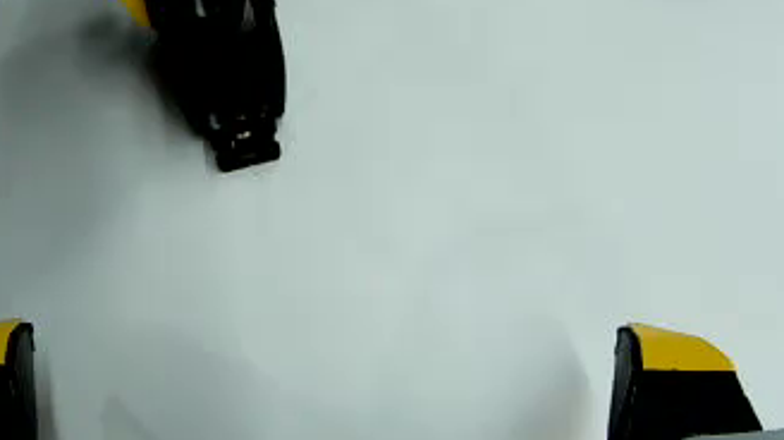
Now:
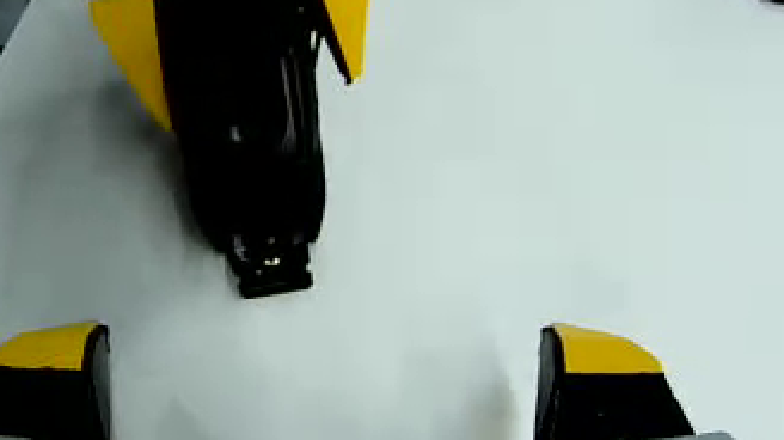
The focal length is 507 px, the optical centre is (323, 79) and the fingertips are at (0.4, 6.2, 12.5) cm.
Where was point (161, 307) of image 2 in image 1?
[147, 196]
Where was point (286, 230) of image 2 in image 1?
[255, 105]
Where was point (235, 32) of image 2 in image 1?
out of view
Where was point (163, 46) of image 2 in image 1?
out of view
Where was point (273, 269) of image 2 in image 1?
[245, 141]
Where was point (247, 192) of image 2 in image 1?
[217, 68]
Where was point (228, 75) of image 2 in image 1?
out of view
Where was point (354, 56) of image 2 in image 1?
out of view
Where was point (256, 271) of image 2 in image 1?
[231, 143]
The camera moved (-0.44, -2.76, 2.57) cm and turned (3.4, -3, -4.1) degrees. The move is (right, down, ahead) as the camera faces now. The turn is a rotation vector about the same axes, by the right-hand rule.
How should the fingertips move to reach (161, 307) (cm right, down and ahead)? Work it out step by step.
In image 1: (147, 196)
Lens distortion: too large to triangulate
Depth by eye: about 15.5 cm
Right of the camera: about -5.5 cm
Down from the camera: about 7.8 cm
From the fingertips = (right, down, depth) - fingertips = (-5.5, 7.8, 15.5) - (0.4, 6.2, 12.5) = (-5.9, 1.6, 3.0) cm
Between the fingers? no
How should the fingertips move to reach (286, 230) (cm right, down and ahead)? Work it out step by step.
In image 1: (255, 105)
Lens distortion: small
With the camera's turn undone = (255, 105) rotated by (-3.4, 3, 4.1) degrees = (279, 131)
Parallax in y = 131 - 230 = -99 px
Pixels from centre = 131 - 79 = 52 px
Depth = (focal length * move down - pixels from centre * move ahead) / parallax = (507 * (-2.76) - 52 * 2.57) / (-99) = (-1399.32 - 133.64) / (-99) = -1532.96 / (-99) = 15.5 cm
Right of the camera: about -1.1 cm
Down from the camera: about 4.8 cm
From the fingertips = (right, down, depth) - fingertips = (-1.1, 4.8, 15.5) - (0.4, 6.2, 12.5) = (-1.5, -1.4, 3.0) cm
Between the fingers? no
